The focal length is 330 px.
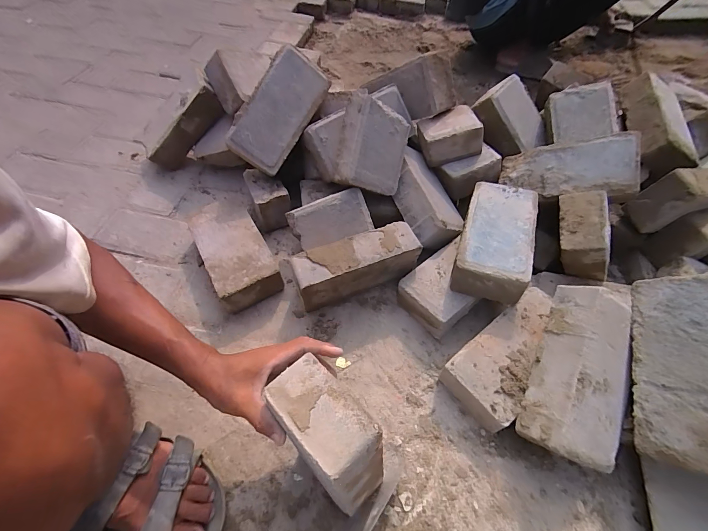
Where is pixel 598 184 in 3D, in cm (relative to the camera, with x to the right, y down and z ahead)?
(40.5, -13.4, 54.2)

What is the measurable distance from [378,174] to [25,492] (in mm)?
542

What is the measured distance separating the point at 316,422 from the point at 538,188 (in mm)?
547

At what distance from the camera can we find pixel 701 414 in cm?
34.1

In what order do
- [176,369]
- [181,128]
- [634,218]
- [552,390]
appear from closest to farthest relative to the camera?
1. [176,369]
2. [552,390]
3. [634,218]
4. [181,128]

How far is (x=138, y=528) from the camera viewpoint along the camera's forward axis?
14.91 inches

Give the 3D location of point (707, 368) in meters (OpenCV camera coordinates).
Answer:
(0.374, 0.109, 0.347)

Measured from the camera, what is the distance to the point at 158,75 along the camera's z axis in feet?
3.219

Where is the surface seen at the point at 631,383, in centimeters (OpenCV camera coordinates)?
(34.2, 14.6, 40.4)

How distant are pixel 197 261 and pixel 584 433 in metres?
0.657

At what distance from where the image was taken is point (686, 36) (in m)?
1.174

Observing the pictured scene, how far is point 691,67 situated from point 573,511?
4.617 feet

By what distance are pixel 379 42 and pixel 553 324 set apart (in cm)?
138.7

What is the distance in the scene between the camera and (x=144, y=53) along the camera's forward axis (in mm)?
1022

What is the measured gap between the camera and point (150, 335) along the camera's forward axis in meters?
0.346

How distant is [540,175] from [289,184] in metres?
0.486

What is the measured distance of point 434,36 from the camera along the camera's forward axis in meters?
1.359

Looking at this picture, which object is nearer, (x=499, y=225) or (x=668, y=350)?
(x=668, y=350)

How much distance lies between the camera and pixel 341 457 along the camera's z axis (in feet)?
0.890

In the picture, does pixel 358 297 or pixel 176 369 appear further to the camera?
pixel 358 297

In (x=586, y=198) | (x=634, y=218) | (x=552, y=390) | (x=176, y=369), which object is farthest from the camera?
(x=634, y=218)

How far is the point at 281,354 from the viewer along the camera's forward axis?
0.347 meters
